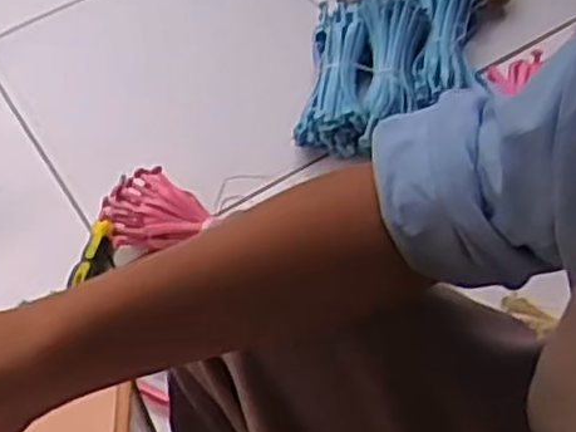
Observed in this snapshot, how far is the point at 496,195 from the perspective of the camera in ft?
1.114

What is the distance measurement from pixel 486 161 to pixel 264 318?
11.1cm

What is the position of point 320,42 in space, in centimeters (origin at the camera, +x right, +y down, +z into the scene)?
(3.7, -20.0, 95.8)

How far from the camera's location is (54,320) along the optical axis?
0.933 ft

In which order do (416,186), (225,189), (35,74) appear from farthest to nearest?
(35,74)
(225,189)
(416,186)

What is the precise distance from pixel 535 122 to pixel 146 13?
2.799 feet

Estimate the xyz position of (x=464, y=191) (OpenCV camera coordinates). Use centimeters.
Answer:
(7.2, -1.0, 34.6)

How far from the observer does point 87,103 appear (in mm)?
1124

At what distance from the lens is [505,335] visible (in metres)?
0.456

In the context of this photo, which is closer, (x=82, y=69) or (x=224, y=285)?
(x=224, y=285)

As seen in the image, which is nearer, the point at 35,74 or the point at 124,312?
the point at 124,312

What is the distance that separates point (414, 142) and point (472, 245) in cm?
5.2

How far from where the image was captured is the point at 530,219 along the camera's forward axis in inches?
13.14

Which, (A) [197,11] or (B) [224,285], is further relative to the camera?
(A) [197,11]

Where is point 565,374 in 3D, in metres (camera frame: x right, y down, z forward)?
(0.099, 0.057, 0.306)

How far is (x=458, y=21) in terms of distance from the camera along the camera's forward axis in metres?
0.939

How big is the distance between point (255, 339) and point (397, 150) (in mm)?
105

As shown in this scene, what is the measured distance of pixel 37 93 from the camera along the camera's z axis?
108.0 cm

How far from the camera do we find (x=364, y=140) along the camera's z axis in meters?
0.874

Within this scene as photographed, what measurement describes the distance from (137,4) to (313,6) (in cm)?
25.5

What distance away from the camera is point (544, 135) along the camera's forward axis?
1.026 ft

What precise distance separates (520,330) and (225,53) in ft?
2.633

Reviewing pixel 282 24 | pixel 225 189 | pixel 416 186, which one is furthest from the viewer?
pixel 282 24
